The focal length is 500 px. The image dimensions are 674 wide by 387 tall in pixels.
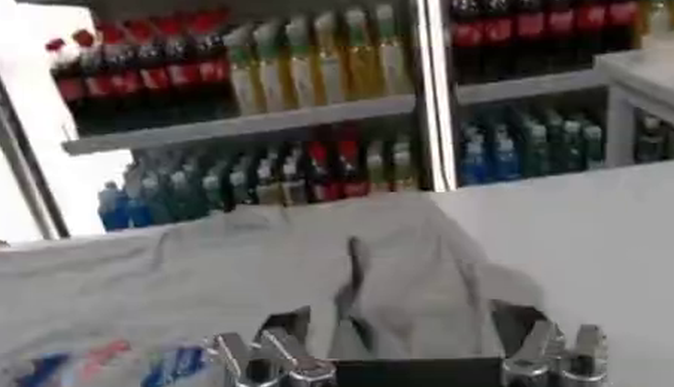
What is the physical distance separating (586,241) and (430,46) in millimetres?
748

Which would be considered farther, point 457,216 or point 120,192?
point 120,192

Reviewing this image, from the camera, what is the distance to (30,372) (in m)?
0.327

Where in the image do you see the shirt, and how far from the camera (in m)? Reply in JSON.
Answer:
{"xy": [133, 317], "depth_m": 0.363}

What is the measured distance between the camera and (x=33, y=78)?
1.938 meters

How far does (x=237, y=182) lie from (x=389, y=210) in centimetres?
91.5

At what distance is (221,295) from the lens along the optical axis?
1.208 ft

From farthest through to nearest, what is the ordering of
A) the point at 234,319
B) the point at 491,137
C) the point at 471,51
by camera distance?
the point at 491,137
the point at 471,51
the point at 234,319

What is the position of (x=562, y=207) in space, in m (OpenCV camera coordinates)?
(0.191, 0.012, 0.399)

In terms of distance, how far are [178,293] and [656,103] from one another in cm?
78.6

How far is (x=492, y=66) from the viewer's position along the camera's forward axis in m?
1.149

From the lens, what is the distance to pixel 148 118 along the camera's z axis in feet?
4.195

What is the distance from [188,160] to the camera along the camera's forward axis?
1438mm

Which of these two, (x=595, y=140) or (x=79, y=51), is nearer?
(x=595, y=140)

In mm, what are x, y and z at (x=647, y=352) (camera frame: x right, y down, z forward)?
(164, 84, 241)

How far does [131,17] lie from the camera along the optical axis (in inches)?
59.71

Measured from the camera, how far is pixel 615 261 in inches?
12.53

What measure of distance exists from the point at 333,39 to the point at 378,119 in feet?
1.012
